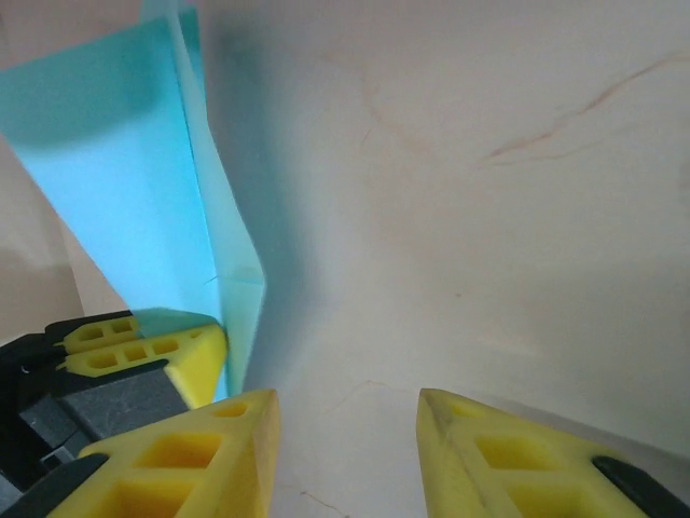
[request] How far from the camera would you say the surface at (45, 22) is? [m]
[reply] From the viewpoint of this photo, the surface at (45, 22) is 0.36 meters away.
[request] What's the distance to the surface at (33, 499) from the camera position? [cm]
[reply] The z-distance from the camera to the surface at (33, 499) is 5 centimeters.
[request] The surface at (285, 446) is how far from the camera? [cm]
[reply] The z-distance from the camera to the surface at (285, 446) is 21 centimeters.
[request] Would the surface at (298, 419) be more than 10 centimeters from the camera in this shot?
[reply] Yes.
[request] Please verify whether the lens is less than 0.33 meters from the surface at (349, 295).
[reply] Yes.
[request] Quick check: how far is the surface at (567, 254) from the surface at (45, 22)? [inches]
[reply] Measured point to point, the surface at (567, 254) and the surface at (45, 22) are 18 inches apart.
